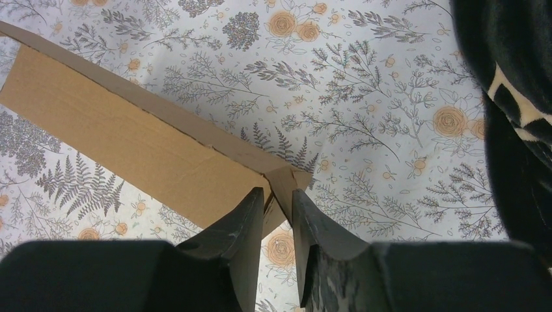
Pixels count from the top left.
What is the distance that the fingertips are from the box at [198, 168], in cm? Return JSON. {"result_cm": 6.8}
